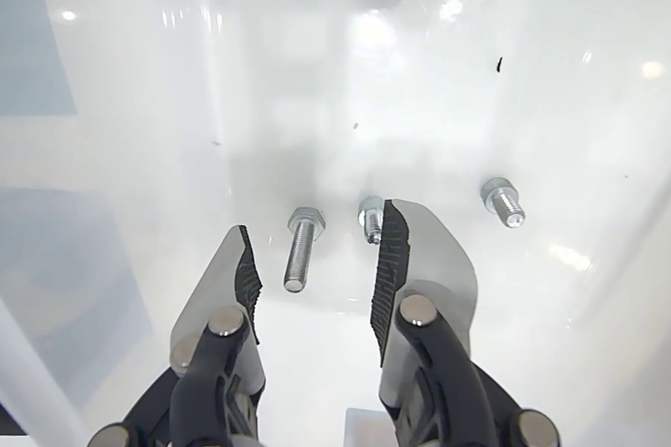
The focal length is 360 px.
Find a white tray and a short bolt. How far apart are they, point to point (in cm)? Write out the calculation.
White tray: at (133, 100), depth ~ 12.8 cm
Short bolt: at (369, 218), depth ~ 14.7 cm
Gap in the image plane ~ 9.6 cm
Depth gap = 14.7 - 12.8 = 1.9 cm
Straight-line distance = sqrt(gap in the image plane**2 + depth gap**2) = sqrt(9.6**2 + 1.9**2) = 9.8 cm
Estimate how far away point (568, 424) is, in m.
0.23
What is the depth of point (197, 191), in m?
0.15
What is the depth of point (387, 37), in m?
0.11
